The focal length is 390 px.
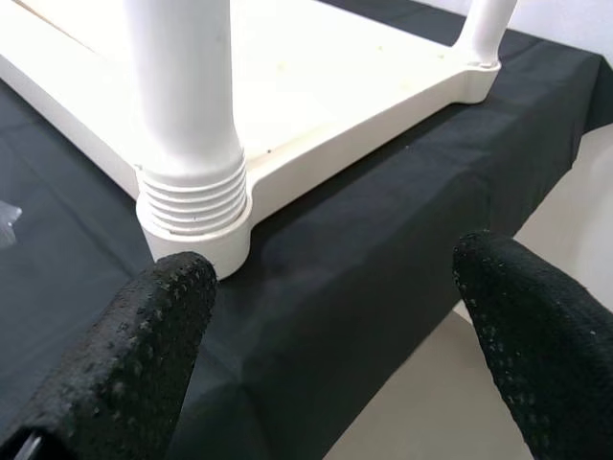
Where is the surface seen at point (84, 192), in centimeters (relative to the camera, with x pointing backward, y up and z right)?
(-23.5, 2.2, -13.6)

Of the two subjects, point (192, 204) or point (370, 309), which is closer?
point (192, 204)

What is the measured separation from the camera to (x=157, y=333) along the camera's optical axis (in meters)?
0.067

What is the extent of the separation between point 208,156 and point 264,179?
0.225 feet

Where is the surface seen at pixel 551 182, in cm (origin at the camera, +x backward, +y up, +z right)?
(-40.3, 4.8, 25.0)

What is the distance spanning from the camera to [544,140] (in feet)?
1.212

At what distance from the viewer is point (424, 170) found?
0.282m

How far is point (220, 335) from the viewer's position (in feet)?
0.571

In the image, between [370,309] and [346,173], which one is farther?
[346,173]

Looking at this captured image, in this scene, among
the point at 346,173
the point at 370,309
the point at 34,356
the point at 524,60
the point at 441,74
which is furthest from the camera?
the point at 524,60

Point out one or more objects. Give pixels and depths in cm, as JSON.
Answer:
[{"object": "socket", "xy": [192, 216], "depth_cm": 16.2}]

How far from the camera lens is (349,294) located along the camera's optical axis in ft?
0.663

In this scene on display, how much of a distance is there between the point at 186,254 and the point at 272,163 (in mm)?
138

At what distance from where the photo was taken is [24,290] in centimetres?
17.9

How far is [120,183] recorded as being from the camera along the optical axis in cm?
22.4

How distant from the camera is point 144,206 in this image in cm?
16.8

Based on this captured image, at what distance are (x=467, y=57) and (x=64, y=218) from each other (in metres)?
0.360
